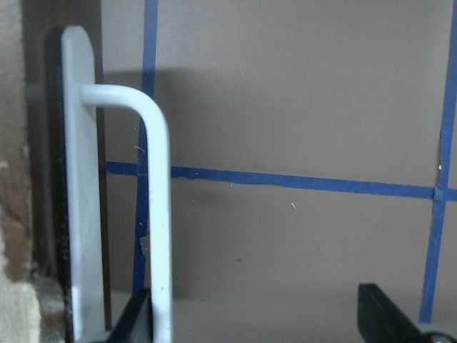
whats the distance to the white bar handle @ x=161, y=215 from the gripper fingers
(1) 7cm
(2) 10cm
(1) 7cm
